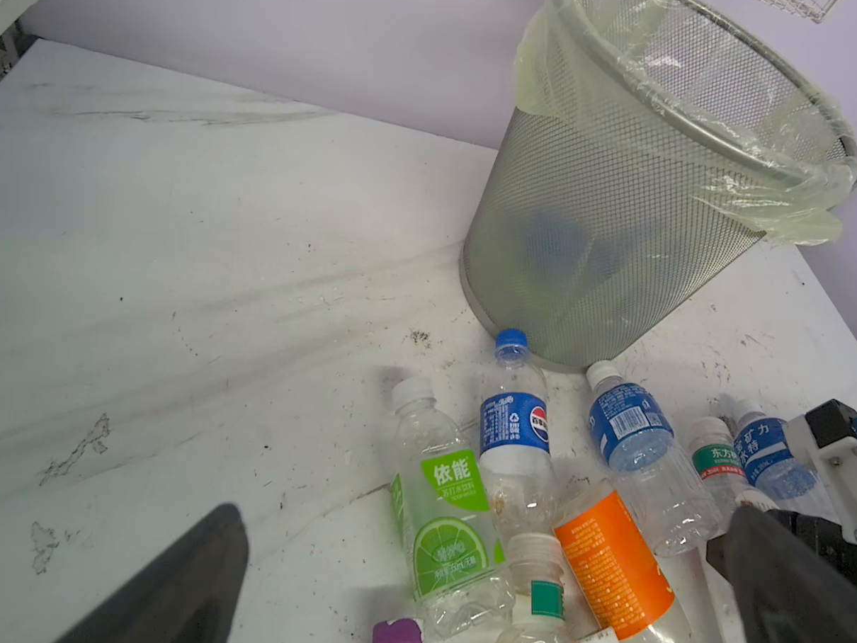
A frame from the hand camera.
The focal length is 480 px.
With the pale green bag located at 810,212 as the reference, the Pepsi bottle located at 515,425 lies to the left in the picture.
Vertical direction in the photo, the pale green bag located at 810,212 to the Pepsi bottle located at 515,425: down.
